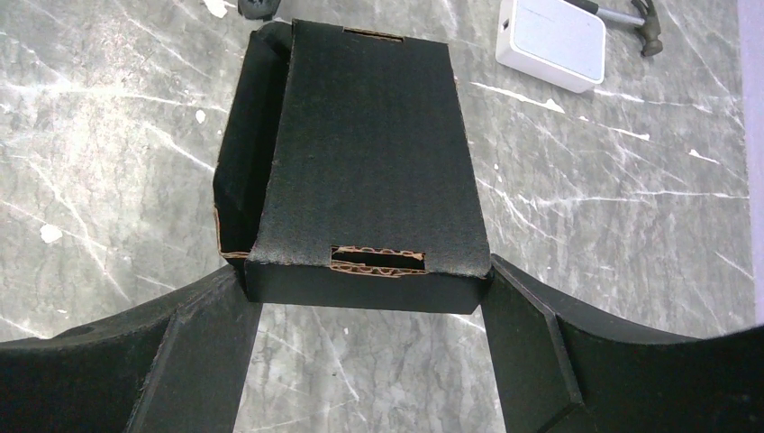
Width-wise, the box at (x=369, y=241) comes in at 7 centimeters.
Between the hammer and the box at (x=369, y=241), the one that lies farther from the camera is the hammer.
